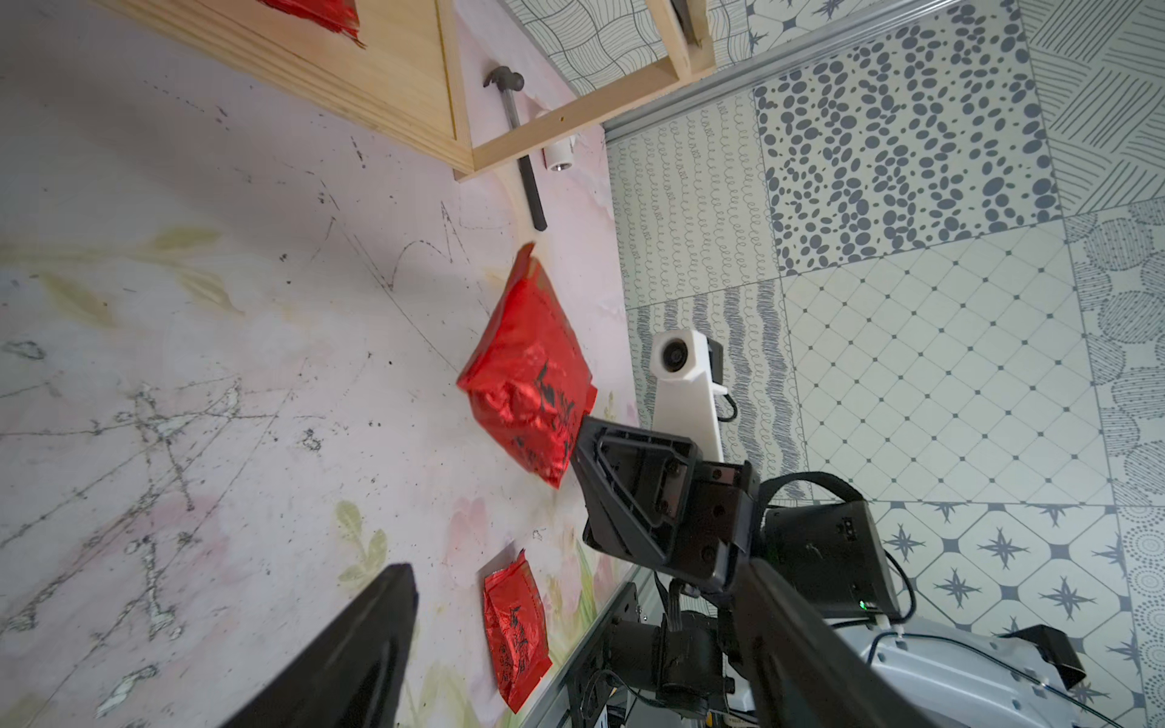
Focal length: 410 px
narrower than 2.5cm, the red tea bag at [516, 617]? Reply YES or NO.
NO
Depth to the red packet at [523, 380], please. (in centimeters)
12.8cm
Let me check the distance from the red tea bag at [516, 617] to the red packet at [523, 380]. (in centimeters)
29.2cm
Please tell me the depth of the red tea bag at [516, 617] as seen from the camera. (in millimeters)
340mm
